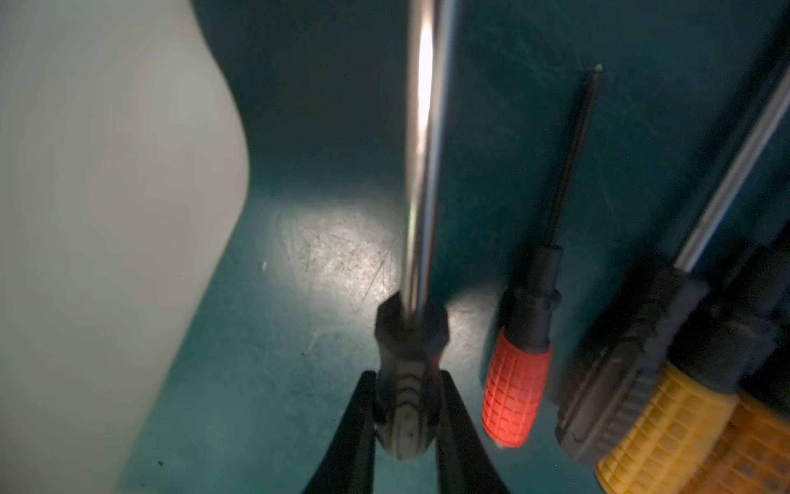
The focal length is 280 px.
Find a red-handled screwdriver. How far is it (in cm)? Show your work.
Location: (516, 378)
Edges: (500, 444), (593, 70)
Apparent span = sqrt((593 - 500)^2 + (444 - 70)^2) = 385 px
Real span: about 12.0 cm
Depth = focal length * real span / apparent span = 280 * 12.0 / 385 = 8.7 cm
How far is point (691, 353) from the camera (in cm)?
8.6
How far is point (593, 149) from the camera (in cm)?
8.4
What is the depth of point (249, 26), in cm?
9.1
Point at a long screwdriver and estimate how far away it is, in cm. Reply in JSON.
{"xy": [613, 378], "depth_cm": 9.2}
